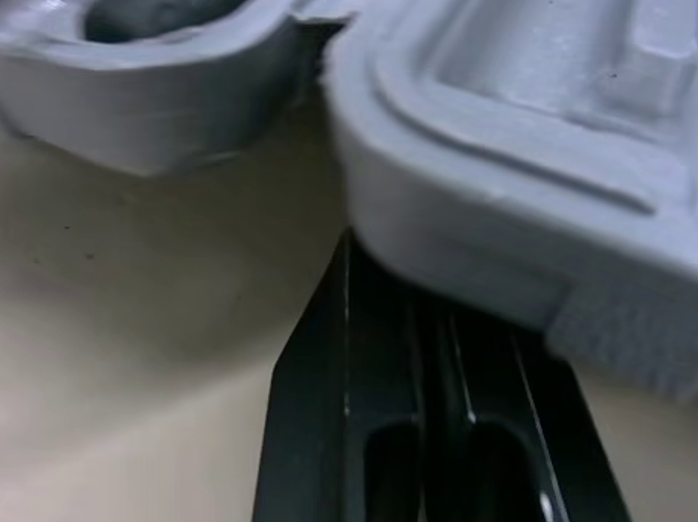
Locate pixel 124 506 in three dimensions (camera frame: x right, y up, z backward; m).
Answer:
(-0.031, -0.033, -0.083)

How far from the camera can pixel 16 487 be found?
86 mm

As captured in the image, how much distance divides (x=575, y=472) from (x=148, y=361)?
0.206 ft

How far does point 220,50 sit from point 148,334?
51 mm

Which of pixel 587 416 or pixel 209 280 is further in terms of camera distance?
pixel 209 280

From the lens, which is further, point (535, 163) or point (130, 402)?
point (130, 402)

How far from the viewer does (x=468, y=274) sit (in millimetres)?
60

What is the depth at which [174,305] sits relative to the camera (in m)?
0.095

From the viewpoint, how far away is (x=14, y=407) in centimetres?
9.1

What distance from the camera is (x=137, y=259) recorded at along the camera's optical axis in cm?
9.9

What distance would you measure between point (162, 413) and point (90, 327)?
0.062ft

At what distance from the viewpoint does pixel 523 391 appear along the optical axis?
5.9 cm

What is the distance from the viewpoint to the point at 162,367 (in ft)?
0.297

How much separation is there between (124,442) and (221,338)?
2.0 centimetres

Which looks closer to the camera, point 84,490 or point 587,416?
point 587,416

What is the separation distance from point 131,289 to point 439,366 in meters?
0.057

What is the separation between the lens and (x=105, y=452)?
0.087 m

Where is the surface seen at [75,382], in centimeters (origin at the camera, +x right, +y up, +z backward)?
(-4.1, -1.8, -9.1)

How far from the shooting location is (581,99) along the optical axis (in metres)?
0.076

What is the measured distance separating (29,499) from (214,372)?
30 millimetres

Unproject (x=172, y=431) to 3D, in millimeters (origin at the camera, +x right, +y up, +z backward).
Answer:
(-25, -24, -87)
